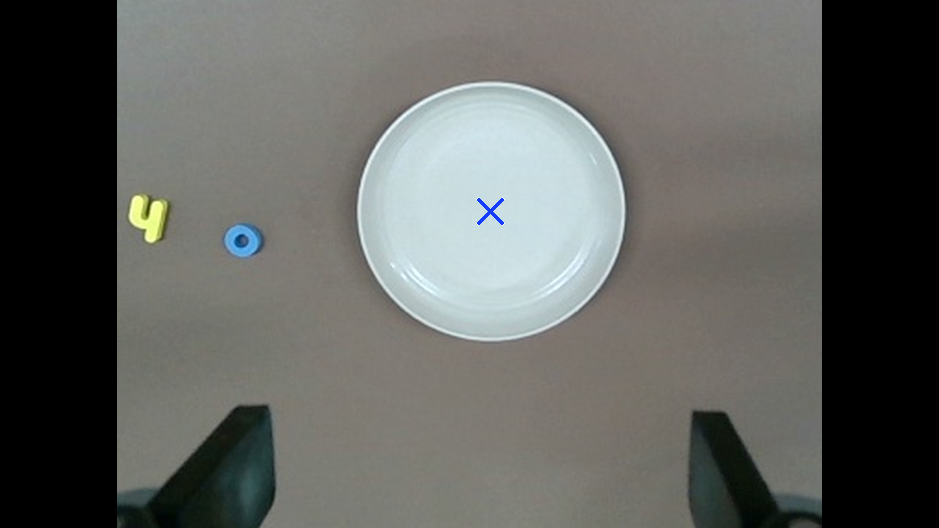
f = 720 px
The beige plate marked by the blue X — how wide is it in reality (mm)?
Around 199 millimetres
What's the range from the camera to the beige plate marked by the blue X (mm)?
Around 552 millimetres
